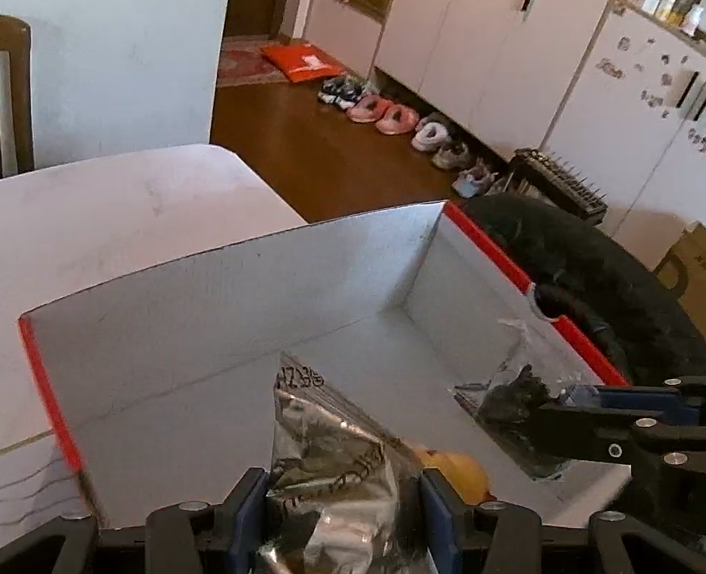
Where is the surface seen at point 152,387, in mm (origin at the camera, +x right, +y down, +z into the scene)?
(-122, 59, 305)

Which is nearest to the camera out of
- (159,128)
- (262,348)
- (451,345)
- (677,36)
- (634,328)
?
(262,348)

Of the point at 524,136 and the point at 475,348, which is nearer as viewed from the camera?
the point at 475,348

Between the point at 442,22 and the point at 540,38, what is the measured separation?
48.3cm

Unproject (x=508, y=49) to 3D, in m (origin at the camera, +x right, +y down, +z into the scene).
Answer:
(0.590, -0.920, 1.843)

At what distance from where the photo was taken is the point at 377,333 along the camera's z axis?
40.0cm

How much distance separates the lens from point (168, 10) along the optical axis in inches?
39.36

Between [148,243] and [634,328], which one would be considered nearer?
[148,243]

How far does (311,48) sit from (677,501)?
299.6 cm

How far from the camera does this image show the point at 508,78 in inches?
74.25

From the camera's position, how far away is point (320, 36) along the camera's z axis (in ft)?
8.941

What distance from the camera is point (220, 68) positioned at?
2.446 meters

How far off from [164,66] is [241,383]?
1.013m

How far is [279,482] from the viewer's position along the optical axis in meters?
0.124

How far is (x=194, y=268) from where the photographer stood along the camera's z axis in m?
0.267

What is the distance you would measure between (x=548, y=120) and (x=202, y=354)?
5.965 feet

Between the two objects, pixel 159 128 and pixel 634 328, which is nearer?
pixel 634 328

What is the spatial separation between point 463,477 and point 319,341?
0.149 m

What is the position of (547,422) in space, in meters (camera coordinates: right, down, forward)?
(0.065, 0.044, 0.166)

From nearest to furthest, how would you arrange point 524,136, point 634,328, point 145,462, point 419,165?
point 145,462, point 634,328, point 524,136, point 419,165

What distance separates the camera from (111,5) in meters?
0.907

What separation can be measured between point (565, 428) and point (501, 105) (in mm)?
2017

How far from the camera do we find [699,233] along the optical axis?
1381mm
